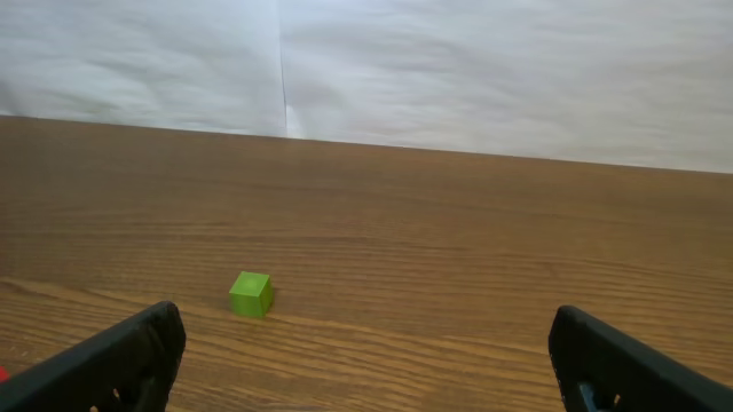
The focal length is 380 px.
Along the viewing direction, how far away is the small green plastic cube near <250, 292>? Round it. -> 30 centimeters or so.
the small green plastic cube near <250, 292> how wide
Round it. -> That'd be about 3 centimeters.
